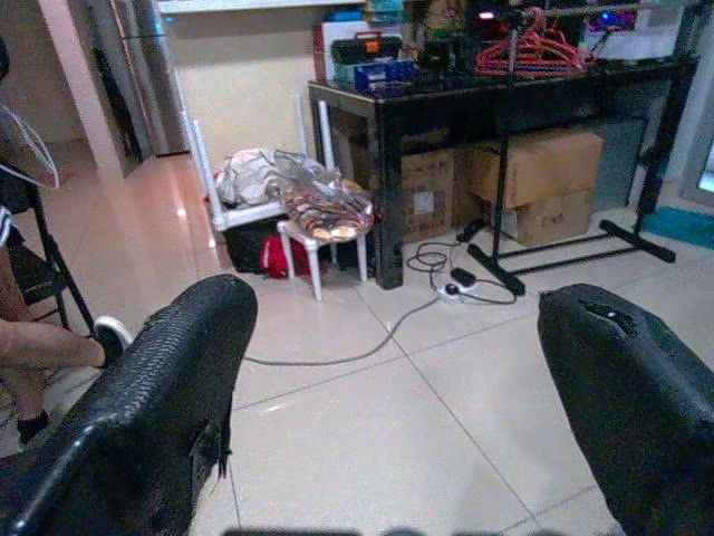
[INFO] farther one between the spot at pixel (483, 431) and the spot at pixel (353, 360): the spot at pixel (353, 360)
[INFO] camera-to-spot at pixel (317, 187) distance: 1.46 metres
[INFO] farther from camera (the spot at pixel (673, 373) vs the spot at pixel (441, 393)): the spot at pixel (441, 393)
[INFO] the spot at pixel (388, 135) distance to camera: 1.44 metres
[INFO] straight-line distance the spot at pixel (353, 360) to the spot at pixel (673, 373): 1.33 metres
[INFO] the spot at pixel (560, 56) depth from viewpoint: 1.37 metres
